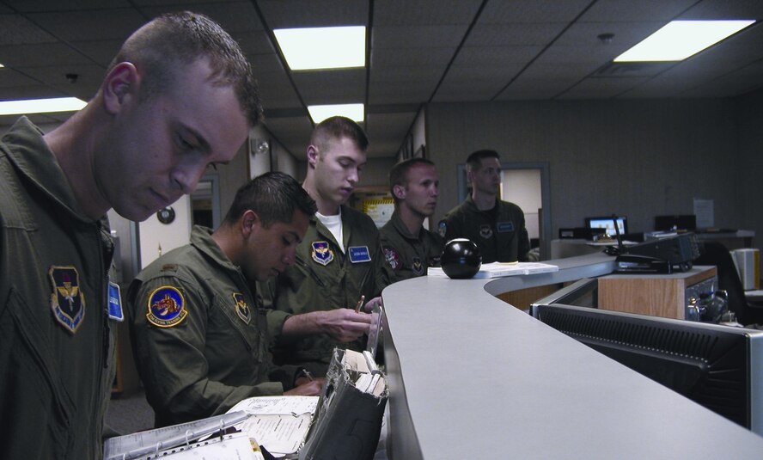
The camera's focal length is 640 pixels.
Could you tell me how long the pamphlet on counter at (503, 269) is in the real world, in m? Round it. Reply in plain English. Estimated 0.4 metres.
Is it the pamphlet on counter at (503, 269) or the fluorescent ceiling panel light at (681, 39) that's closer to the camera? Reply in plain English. That would be the pamphlet on counter.
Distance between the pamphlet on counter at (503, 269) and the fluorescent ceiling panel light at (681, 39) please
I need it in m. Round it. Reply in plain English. It's about 3.3 metres.
